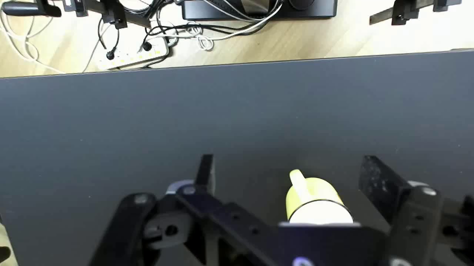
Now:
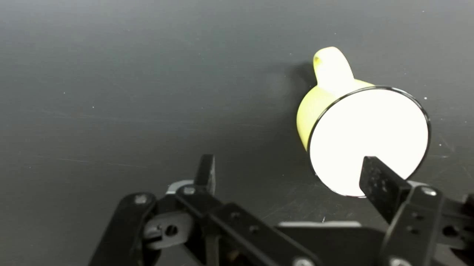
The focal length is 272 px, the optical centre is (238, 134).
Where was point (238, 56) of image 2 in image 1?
[247, 166]
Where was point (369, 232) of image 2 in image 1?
on the gripper
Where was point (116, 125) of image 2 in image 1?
hidden
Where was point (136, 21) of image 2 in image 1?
[187, 151]
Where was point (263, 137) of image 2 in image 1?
[267, 211]
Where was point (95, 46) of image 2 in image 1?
[164, 165]
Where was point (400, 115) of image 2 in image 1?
[335, 212]
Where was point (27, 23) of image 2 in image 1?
[126, 155]
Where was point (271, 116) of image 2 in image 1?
[271, 199]
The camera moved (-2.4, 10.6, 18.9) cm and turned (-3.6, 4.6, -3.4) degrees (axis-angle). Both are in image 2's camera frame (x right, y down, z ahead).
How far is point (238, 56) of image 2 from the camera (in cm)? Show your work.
Same point in image 1: (247, 166)
Lens distortion: small
Corrected for the turn = (247, 166) rotated by (3.6, -4.6, 3.4) degrees = (224, 149)
Shift in y = 149 - 56 = 93 px
Pixels from centre = 149 - 134 = 15 px
Depth = (focal length * move down - pixels from centre * move ahead) / shift = (272 * 10.6 - 15 * 18.9) / 93 = (2883.2 - 283.5) / 93 = 2599.7 / 93 = 28.0 cm
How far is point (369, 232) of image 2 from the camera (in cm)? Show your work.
Same point in image 1: it moves with the camera, so can't triangulate
Estimated depth: about 9.3 cm
